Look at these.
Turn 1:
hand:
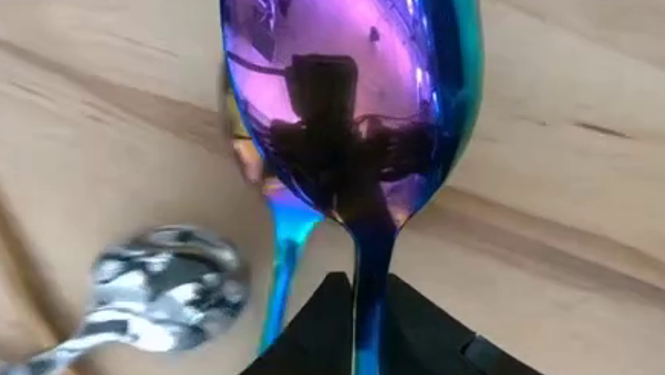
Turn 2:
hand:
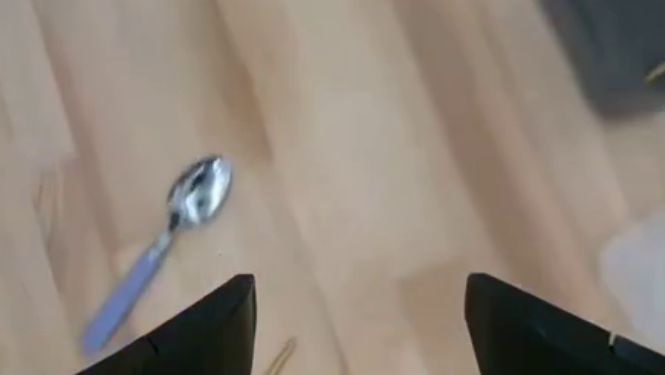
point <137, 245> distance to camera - 35.1 centimeters.
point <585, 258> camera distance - 30.7 centimeters.
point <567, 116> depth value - 31.9 centimeters.
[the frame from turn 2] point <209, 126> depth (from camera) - 35.3 centimeters.
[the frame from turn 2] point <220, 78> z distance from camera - 35.6 centimeters.
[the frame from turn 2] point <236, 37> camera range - 35.8 centimeters.
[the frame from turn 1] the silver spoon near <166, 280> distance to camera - 12.3 centimeters.
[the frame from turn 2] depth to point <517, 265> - 31.2 centimeters.
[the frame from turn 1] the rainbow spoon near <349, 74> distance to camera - 8.4 centimeters.
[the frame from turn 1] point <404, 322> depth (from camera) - 8.1 centimeters.
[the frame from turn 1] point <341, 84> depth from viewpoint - 8.5 centimeters.
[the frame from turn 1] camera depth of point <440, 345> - 7.1 centimeters.
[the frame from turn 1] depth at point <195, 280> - 12.3 centimeters.
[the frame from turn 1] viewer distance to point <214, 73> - 11.8 centimeters.
